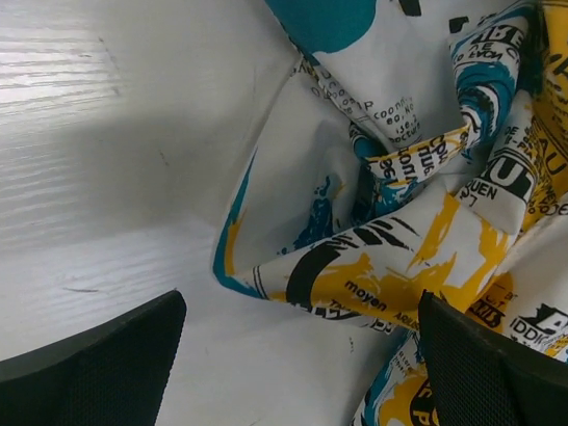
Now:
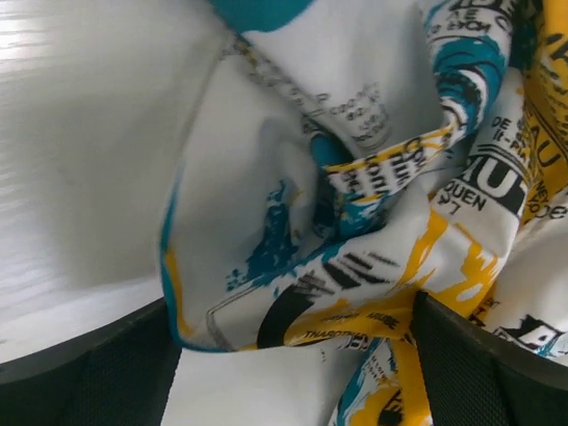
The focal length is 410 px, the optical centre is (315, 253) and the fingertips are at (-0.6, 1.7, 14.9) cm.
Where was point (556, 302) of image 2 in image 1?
[567, 291]
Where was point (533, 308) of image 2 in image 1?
[547, 297]
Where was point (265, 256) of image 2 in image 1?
[310, 240]
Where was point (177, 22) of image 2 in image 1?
[258, 49]
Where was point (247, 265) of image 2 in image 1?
[293, 246]
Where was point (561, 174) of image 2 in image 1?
[567, 178]
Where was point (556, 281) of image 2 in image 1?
[566, 272]
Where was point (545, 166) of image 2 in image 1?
[553, 174]
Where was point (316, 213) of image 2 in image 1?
[354, 209]
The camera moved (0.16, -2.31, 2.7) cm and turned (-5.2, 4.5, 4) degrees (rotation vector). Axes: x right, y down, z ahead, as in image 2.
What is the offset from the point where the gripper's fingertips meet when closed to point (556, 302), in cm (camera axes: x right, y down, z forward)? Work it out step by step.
In image 1: (567, 291)
Lens distortion: small
Corrected for the turn = (567, 291) rotated by (5.2, -4.5, -4) degrees = (525, 237)
Disparity in y = 237 - 302 = -65 px
Pixels from centre = 237 - 253 = -16 px
Depth = (focal length · move down - pixels from centre · move ahead) / disparity = (410 · (-2.31) - (-16) · 2.7) / (-65) = (-947.1 - (-43.2)) / (-65) = -903.9 / (-65) = 13.9 cm
Right of the camera = (x - centre x) · depth / focal length = (556 - 315) · 13.9 / 410 = 8.2 cm
Down from the camera = (y - centre y) · depth / focal length = (302 - 253) · 13.9 / 410 = 1.7 cm
From the fingertips = (right, down, depth) - fingertips = (8.2, 1.7, 13.9) - (-0.6, 1.7, 14.9) = (8.8, 0.0, -1.0) cm
Is that point where the fingertips would close? no
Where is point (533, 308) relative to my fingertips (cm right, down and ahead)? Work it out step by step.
In image 1: (547, 297)
Lens distortion: small
Corrected for the turn = (547, 297) rotated by (5.2, -4.5, -4) degrees = (507, 244)
Disparity in y = 244 - 308 = -64 px
Pixels from centre = 244 - 253 = -9 px
Depth = (focal length · move down - pixels from centre · move ahead) / disparity = (410 · (-2.31) - (-9) · 2.7) / (-64) = (-947.1 - (-24.3)) / (-64) = -922.8 / (-64) = 14.4 cm
Right of the camera = (x - centre x) · depth / focal length = (533 - 315) · 14.4 / 410 = 7.7 cm
Down from the camera = (y - centre y) · depth / focal length = (308 - 253) · 14.4 / 410 = 1.9 cm
From the fingertips = (right, down, depth) - fingertips = (7.7, 1.9, 14.4) - (-0.6, 1.7, 14.9) = (8.3, 0.2, -0.5) cm
Is that point where the fingertips would close? no
